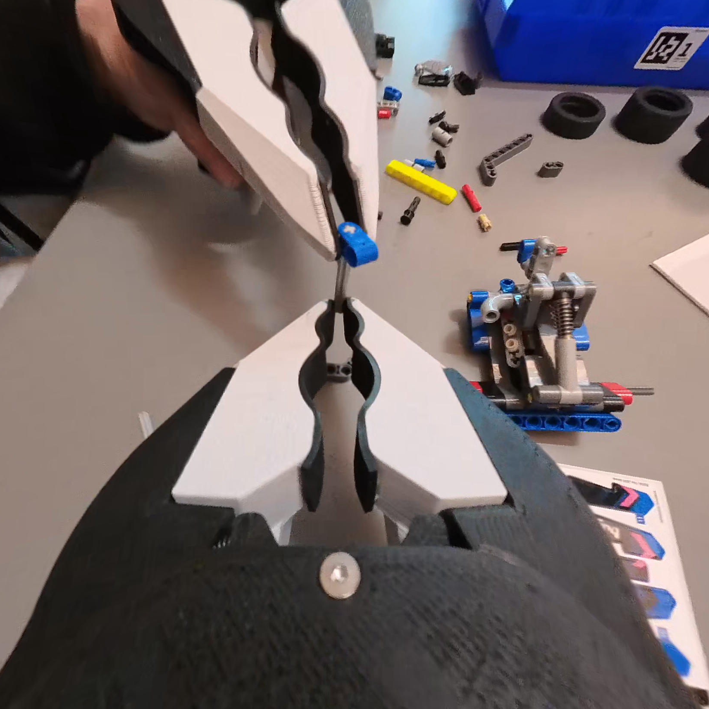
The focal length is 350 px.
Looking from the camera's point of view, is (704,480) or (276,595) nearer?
(276,595)

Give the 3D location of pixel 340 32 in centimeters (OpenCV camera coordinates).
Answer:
(-0.5, -11.9, 12.0)

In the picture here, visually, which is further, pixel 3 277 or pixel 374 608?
pixel 3 277

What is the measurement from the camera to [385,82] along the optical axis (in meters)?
0.30

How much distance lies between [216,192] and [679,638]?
0.33 m

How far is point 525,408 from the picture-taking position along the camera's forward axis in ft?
0.53

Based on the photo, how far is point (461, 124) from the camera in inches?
11.10

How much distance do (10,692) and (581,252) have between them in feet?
0.94

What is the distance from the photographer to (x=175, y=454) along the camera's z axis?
0.233ft

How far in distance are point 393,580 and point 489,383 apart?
0.15m

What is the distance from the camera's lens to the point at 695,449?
0.18 m

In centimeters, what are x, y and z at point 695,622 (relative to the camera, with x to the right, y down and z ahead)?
(13.5, 10.6, 15.2)

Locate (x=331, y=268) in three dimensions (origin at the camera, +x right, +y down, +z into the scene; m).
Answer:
(-0.015, -0.056, 0.215)

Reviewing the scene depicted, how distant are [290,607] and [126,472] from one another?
0.04m

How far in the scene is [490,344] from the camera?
185mm

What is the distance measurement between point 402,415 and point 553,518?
0.03 meters

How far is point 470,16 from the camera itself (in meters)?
0.36

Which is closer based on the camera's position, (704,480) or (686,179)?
(704,480)

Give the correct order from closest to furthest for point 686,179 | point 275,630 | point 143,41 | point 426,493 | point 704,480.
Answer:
point 275,630 < point 426,493 < point 143,41 < point 704,480 < point 686,179

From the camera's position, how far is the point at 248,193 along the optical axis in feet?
0.76

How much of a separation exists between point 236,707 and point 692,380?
249 millimetres

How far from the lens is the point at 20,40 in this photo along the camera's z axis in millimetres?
165

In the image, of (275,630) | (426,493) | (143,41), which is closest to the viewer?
(275,630)
